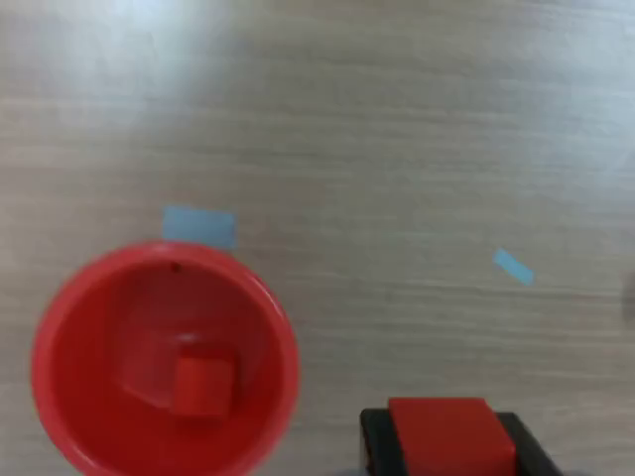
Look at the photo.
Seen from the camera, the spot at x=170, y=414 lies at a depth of 0.284m.
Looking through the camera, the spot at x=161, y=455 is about 0.248m away.
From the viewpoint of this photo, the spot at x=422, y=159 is 0.301m away.
